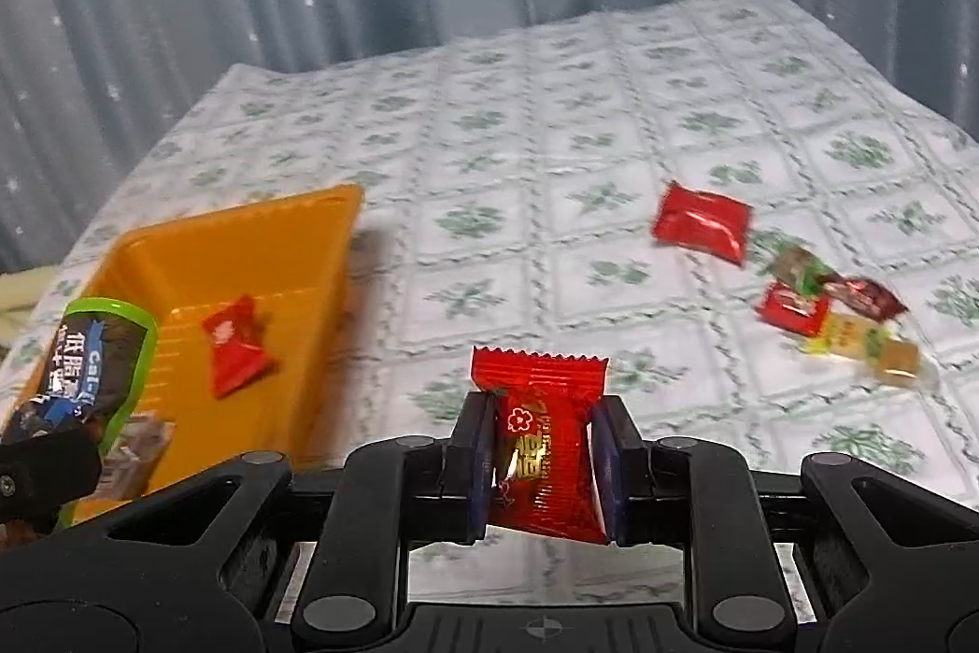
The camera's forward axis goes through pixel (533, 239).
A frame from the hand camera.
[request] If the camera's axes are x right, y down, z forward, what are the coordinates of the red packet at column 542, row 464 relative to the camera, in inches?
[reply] [0.0, 1.7, 5.1]
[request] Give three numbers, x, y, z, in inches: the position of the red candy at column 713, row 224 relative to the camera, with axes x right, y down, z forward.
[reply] [4.3, -0.5, 17.2]
